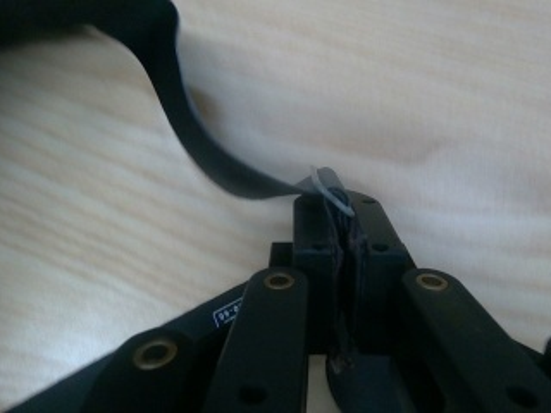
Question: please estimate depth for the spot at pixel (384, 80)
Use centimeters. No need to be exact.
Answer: 14 cm

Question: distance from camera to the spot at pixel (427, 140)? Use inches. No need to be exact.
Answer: 5 in

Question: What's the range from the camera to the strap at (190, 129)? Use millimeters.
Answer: 124 mm

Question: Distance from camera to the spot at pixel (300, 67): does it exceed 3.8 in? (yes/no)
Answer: yes

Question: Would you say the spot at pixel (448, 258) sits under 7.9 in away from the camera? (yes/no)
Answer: yes

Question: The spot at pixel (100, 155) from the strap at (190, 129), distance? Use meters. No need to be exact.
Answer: 0.04 m

